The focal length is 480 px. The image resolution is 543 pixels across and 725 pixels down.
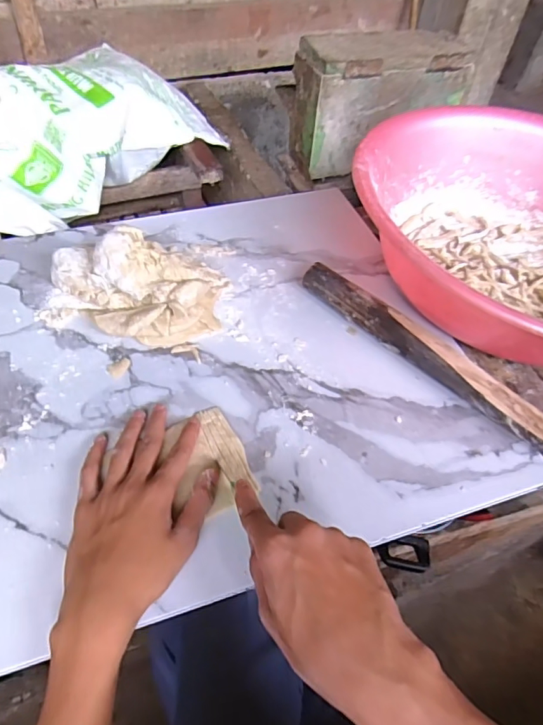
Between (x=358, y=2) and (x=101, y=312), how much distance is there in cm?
169.9

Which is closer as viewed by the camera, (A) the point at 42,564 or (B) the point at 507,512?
(A) the point at 42,564

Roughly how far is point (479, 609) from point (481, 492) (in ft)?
3.053

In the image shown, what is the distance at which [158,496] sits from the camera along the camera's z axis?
36.8 centimetres

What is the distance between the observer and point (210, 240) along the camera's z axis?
0.626 meters

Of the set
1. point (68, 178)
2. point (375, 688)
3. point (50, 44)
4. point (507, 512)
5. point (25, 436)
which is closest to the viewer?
point (375, 688)

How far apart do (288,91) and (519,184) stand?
616 millimetres

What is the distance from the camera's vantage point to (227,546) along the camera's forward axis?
1.240 ft

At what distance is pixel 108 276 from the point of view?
1.673 feet

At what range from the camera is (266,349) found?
0.510 m

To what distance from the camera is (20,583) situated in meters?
0.355

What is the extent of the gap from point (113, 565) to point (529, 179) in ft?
2.285

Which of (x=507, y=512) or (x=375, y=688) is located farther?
(x=507, y=512)

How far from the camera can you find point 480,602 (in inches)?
45.59

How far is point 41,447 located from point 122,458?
0.281 ft

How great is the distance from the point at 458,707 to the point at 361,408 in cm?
24.9

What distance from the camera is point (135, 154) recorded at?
1.068 metres

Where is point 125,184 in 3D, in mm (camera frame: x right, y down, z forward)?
(-345, -422, 1138)

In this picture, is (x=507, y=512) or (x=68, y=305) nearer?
(x=68, y=305)

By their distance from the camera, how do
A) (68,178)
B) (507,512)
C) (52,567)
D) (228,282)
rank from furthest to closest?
(68,178) → (507,512) → (228,282) → (52,567)

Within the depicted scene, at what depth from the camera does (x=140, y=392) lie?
0.469m

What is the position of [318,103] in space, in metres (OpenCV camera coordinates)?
(0.092, -0.504, 0.936)

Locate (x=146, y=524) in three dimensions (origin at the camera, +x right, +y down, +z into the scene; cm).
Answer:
(-9.1, 11.9, 35.2)
